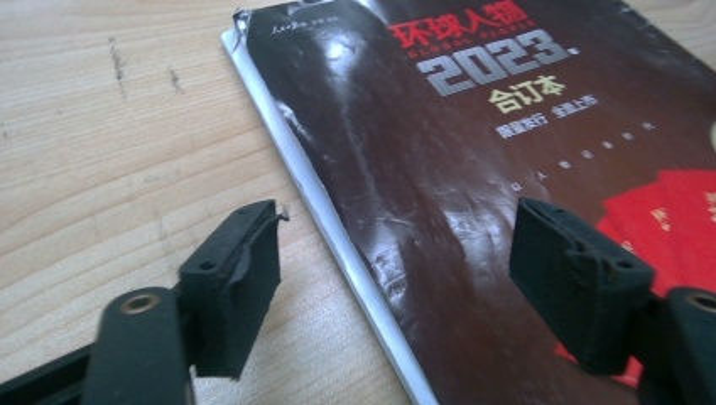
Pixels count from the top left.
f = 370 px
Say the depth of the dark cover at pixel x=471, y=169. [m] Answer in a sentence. The estimated depth of the dark cover at pixel x=471, y=169 from the camera is 0.129 m.
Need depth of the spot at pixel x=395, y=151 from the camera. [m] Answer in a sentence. In camera coordinates, the spot at pixel x=395, y=151 has a depth of 0.141 m.
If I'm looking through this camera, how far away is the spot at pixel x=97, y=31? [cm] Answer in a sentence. The distance between the lens and the spot at pixel x=97, y=31 is 17.1 cm.
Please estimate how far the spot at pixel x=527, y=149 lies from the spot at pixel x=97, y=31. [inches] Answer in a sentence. Between the spot at pixel x=527, y=149 and the spot at pixel x=97, y=31, the distance is 7.9 in.
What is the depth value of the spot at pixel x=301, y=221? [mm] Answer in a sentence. The spot at pixel x=301, y=221 appears at a camera distance of 132 mm.
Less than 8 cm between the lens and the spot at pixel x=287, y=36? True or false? false
